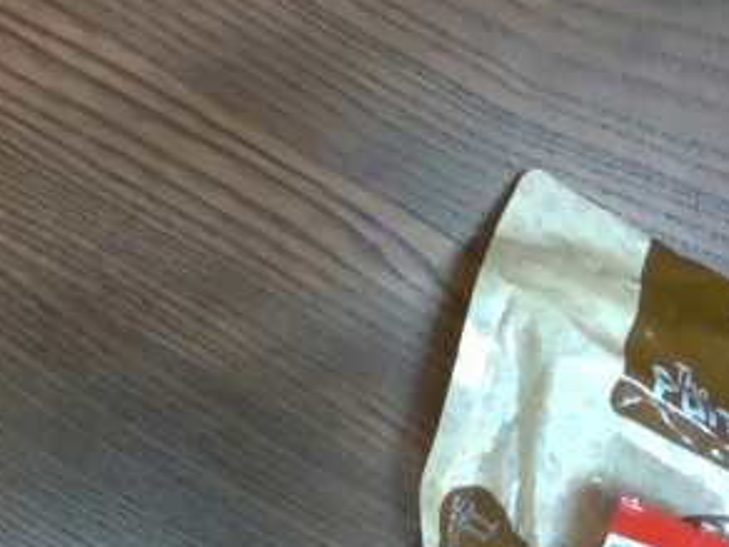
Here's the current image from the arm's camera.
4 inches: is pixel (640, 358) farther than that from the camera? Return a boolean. true
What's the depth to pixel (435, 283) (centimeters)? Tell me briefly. Along the camera's viewing axis, pixel (435, 283) is 24.9 centimeters out.
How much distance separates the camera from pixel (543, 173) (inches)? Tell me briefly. From the viewpoint of this photo, pixel (543, 173) is 9.8 inches away.
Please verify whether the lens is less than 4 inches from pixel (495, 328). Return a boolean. false
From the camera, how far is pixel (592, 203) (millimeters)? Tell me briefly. Looking through the camera, pixel (592, 203) is about 251 millimeters away.
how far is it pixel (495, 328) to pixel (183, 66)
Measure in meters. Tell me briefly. Going straight from pixel (495, 328) to pixel (183, 66) covers 0.120 meters.
